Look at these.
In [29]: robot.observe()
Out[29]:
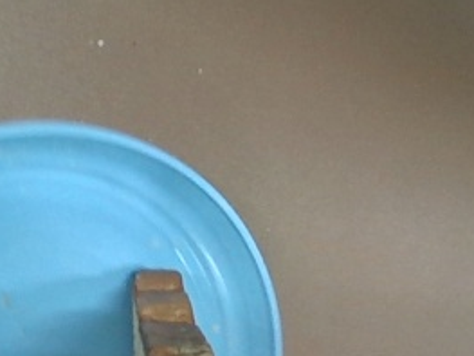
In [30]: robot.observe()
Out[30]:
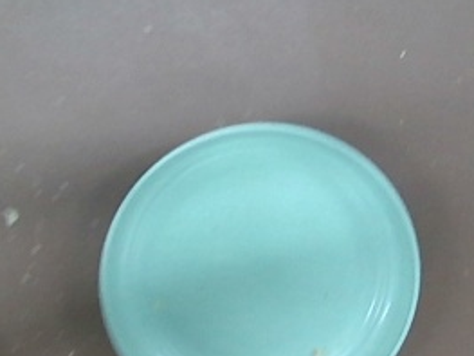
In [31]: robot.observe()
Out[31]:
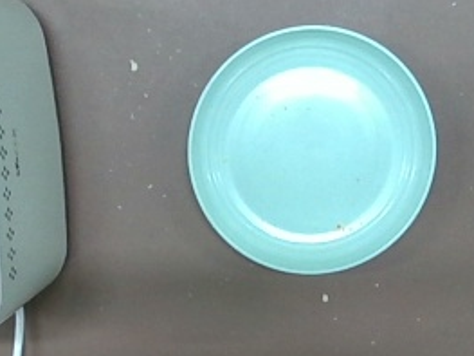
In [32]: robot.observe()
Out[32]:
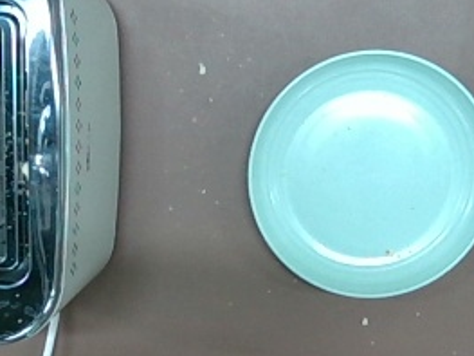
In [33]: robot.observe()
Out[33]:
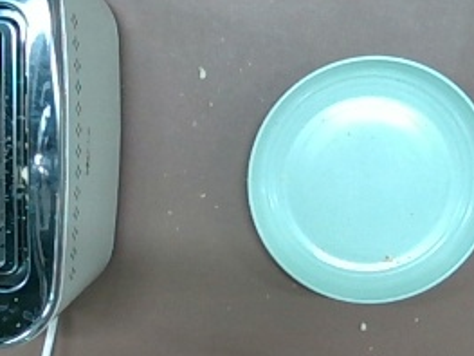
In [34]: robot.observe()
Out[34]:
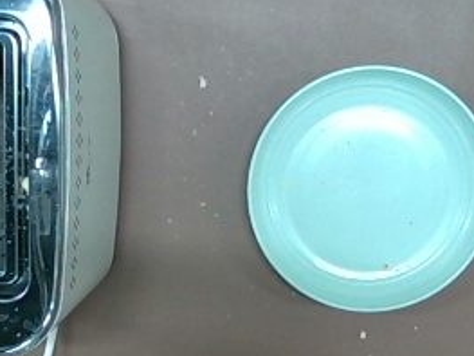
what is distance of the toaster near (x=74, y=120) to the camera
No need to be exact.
0.43m
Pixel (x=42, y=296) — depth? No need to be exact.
0.42m
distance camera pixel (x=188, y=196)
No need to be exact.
0.59m
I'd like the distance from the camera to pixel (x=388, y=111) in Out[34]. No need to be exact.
0.57m
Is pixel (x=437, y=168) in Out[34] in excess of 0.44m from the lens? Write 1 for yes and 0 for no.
1
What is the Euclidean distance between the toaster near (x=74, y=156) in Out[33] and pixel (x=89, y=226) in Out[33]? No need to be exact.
0.07m
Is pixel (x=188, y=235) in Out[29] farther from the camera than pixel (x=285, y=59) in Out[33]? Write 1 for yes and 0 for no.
0
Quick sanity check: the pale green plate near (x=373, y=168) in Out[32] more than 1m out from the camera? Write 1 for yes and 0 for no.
0
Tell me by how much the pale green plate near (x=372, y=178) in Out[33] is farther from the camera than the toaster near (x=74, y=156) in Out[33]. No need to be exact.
0.14m
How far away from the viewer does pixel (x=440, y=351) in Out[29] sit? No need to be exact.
0.39m
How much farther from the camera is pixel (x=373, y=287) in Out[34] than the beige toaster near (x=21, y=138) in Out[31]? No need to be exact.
0.09m
